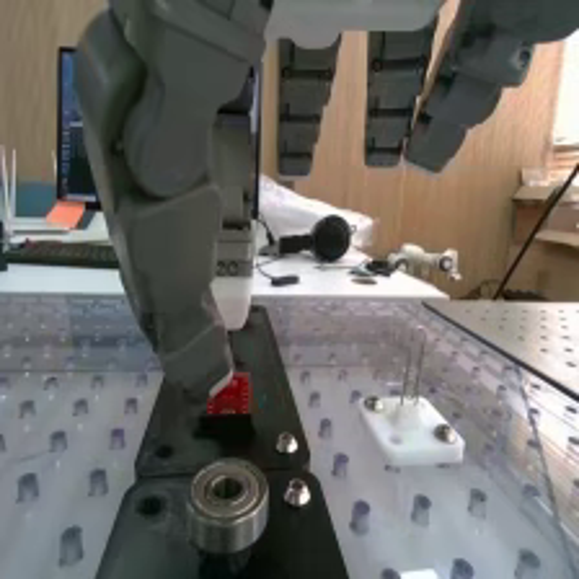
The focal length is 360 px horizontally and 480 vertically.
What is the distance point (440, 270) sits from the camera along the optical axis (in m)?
2.594

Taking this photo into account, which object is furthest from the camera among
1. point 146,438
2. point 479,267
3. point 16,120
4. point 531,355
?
point 479,267

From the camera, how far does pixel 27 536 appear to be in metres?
0.115

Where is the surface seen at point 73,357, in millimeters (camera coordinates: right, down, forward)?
(-143, 34, 228)

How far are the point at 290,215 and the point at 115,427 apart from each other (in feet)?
2.989

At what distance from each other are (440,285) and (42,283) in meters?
2.787

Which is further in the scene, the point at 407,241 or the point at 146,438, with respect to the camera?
the point at 407,241

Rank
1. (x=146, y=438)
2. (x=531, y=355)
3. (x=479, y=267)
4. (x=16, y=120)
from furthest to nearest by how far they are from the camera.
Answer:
(x=479, y=267) → (x=16, y=120) → (x=531, y=355) → (x=146, y=438)

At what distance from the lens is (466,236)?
287.1cm

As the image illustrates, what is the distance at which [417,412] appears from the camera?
17.5 centimetres

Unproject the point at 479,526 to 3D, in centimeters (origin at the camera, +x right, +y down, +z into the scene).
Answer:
(6.8, 6.6, 12.9)

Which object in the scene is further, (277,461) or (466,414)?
(466,414)

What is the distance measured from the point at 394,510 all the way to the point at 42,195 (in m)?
2.640

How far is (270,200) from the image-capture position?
102.3cm

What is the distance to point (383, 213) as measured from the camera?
8.697 feet

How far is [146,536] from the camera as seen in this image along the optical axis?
0.344 feet

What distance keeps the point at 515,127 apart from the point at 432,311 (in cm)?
310.2

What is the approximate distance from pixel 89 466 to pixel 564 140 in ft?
11.851

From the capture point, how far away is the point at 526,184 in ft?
9.347

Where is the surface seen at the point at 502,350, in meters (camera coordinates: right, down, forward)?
(0.172, 0.038, 0.288)

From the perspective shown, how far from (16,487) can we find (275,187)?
3.124 ft

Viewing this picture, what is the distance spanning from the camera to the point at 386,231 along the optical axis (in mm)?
2676

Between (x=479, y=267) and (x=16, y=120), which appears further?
(x=479, y=267)
